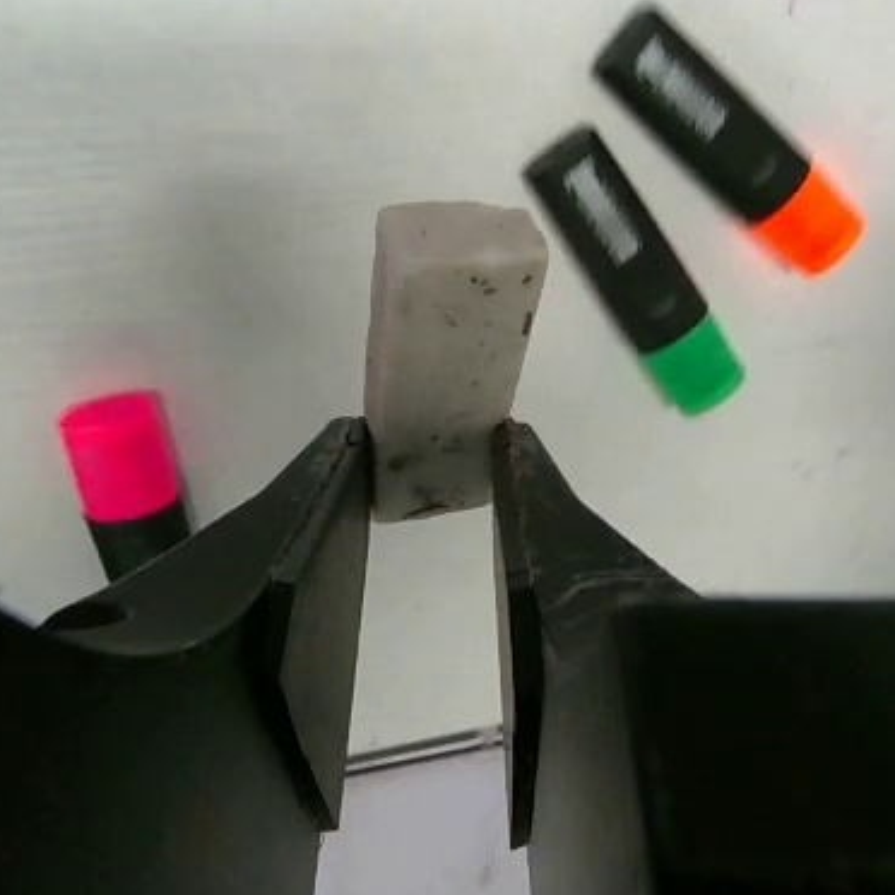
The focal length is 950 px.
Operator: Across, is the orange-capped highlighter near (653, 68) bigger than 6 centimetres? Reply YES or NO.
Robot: NO.
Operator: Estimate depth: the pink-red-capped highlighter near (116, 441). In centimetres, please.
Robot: ~25.8 centimetres.
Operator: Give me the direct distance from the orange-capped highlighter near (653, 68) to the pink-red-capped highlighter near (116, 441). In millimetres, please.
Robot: ~180 millimetres.
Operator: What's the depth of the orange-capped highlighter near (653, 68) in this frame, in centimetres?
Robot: ~26.0 centimetres.
